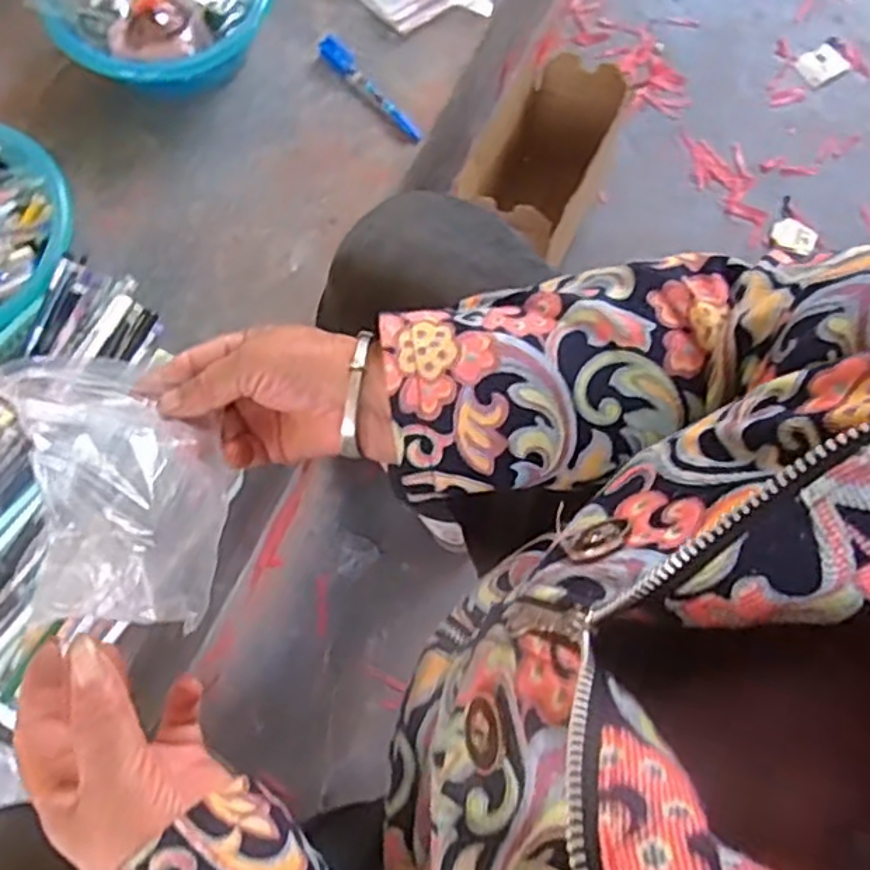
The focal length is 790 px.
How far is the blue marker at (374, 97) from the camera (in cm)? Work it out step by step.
Edge pixels: (319, 39), (420, 141)
Physical size parallel to the image plane ≈ 15.0 cm
Size in pixels = √((420 - 319)² + (141 - 39)²) = 144 px
Depth = focal length · physical size / size in pixels = 790 · 15.0 / 144 = 82.3 cm
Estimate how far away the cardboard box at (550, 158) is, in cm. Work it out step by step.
Edge pixels: (606, 63), (518, 231)
Physical size parallel to the image plane ≈ 22.2 cm
Size in pixels = √((606 - 518)² + (231 - 63)²) = 190 px
Depth = focal length · physical size / size in pixels = 790 · 22.2 / 190 = 92.3 cm
